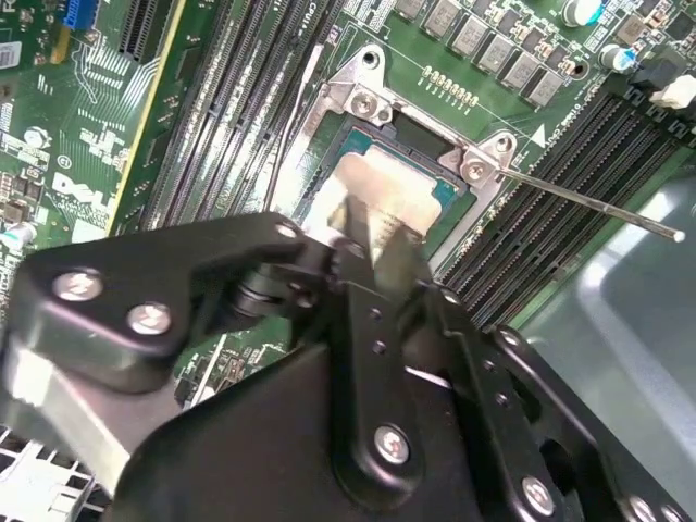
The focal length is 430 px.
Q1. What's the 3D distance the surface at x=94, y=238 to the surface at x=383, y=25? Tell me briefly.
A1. The surface at x=94, y=238 and the surface at x=383, y=25 sit about 0.142 metres from each other.

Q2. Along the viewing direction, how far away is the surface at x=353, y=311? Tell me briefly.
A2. In this image, the depth of the surface at x=353, y=311 is roughly 0.087 metres.

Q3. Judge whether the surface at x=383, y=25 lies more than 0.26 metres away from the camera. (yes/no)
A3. No

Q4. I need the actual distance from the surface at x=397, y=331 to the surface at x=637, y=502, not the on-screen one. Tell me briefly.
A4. The estimated distance from the surface at x=637, y=502 to the surface at x=397, y=331 is 0.054 metres.

